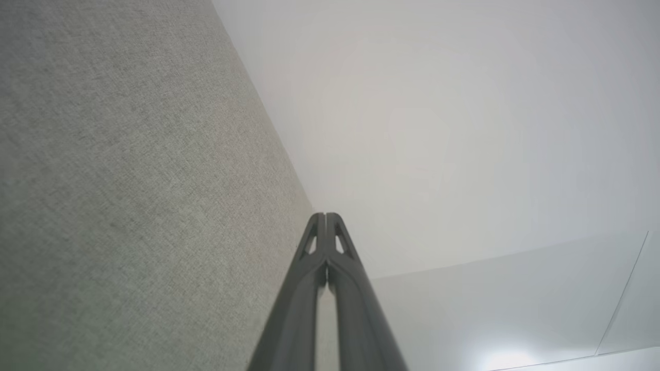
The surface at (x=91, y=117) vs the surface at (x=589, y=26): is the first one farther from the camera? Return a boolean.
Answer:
False
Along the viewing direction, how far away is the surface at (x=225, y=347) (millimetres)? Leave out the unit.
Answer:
194
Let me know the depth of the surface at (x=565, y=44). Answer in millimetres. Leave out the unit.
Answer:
385
